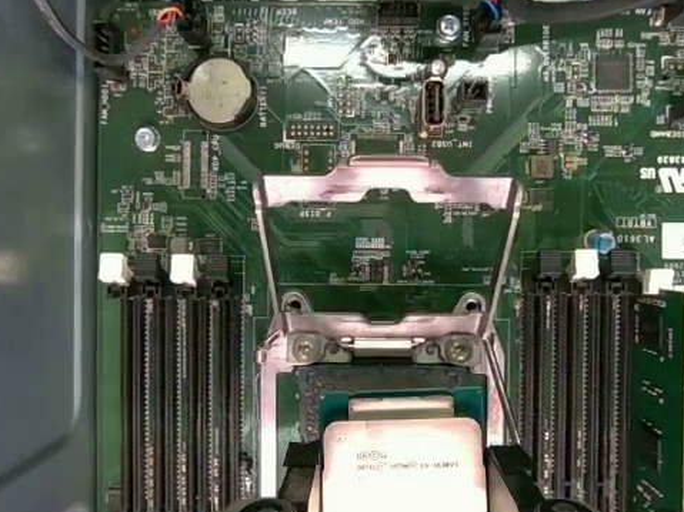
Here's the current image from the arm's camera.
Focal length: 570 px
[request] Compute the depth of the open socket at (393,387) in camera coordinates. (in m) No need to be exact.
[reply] 0.15 m
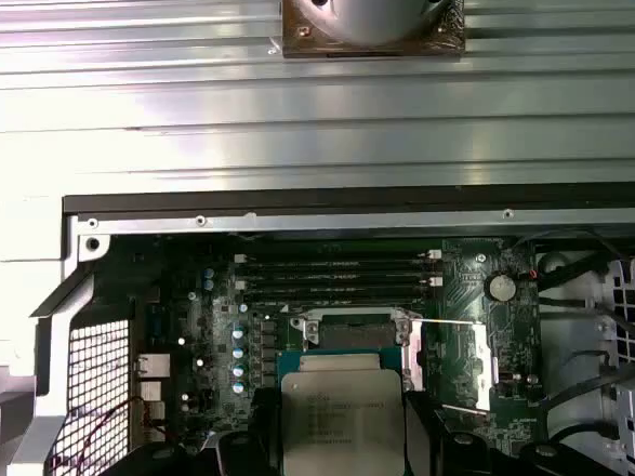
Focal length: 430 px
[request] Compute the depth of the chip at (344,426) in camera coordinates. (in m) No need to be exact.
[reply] 0.15 m
